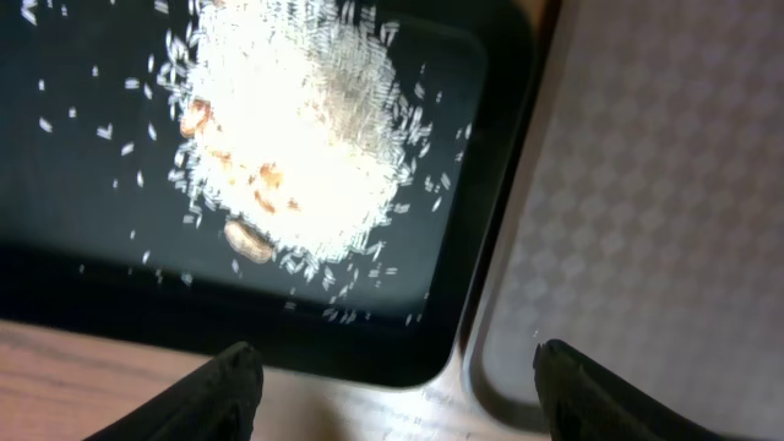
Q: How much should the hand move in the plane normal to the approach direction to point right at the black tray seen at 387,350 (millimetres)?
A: 4 millimetres to the left and 91 millimetres down.
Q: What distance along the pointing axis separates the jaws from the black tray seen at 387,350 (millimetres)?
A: 98 millimetres.
